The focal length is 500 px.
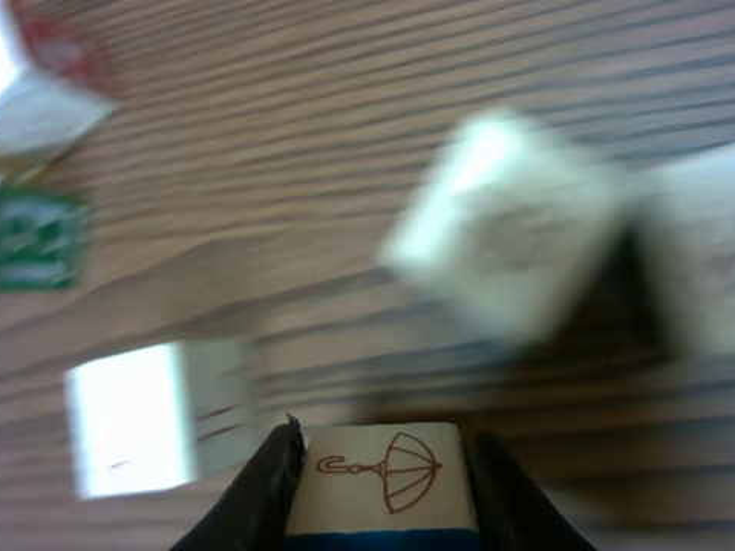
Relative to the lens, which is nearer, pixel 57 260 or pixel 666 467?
pixel 666 467

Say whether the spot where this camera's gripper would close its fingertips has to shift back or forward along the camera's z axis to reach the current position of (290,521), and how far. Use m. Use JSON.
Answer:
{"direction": "back", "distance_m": 0.020}

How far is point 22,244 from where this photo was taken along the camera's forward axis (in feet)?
0.484

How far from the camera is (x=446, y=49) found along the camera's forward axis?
11.9cm

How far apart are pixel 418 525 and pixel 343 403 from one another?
2.24 inches

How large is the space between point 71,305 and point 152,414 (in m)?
0.078

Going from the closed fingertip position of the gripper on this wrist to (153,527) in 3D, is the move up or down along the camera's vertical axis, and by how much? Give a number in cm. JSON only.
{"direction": "down", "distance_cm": 3.9}

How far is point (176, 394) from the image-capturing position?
11.1cm

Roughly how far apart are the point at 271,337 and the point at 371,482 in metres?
0.065

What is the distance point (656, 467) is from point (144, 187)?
0.510ft

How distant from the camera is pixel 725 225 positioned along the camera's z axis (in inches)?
2.67

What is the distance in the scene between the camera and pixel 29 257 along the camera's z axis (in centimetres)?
15.0

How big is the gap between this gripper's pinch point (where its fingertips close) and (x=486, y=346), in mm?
32

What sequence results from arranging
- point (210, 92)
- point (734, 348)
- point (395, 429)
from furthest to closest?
point (210, 92) > point (395, 429) > point (734, 348)

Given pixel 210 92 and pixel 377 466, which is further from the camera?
pixel 210 92

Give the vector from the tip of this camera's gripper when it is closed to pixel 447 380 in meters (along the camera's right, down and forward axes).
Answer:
(0.013, -0.010, 0.020)

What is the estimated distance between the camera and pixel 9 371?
0.180 m

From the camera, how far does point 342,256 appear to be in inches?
5.03

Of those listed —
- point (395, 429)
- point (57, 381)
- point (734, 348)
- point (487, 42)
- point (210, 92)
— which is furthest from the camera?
point (57, 381)

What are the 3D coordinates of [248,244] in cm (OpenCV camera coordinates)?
(-3.2, -0.9, 14.0)

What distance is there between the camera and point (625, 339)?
0.099 metres

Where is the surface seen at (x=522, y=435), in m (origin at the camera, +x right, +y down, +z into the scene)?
(0.034, 0.035, 0.107)

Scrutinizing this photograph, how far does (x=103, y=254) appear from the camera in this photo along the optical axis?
0.164 m

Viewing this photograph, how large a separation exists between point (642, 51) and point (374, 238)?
7.2 centimetres

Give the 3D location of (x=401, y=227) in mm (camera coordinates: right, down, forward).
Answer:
(9, -12, 121)

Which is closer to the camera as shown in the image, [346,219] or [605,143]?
[605,143]
